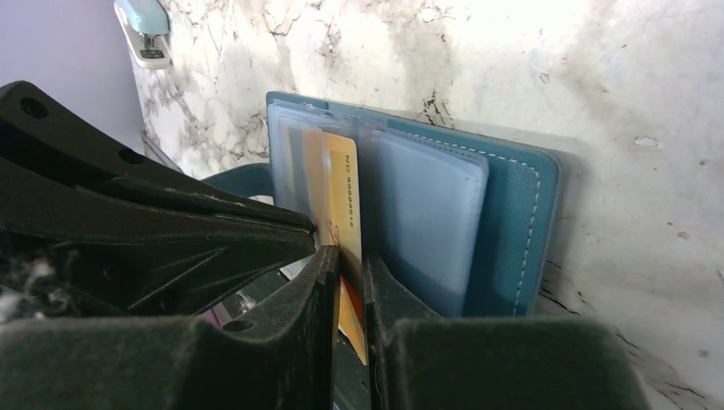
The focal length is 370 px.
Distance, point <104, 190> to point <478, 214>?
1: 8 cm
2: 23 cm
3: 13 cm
3

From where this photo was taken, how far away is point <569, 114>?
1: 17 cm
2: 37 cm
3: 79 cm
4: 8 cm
4

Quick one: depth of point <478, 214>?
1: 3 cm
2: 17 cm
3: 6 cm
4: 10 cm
4

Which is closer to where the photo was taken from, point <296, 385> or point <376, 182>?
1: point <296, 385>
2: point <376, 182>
1

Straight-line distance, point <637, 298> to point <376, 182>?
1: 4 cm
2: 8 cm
2

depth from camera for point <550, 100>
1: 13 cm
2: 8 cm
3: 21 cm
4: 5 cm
2

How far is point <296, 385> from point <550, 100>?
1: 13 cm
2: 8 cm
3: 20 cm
2

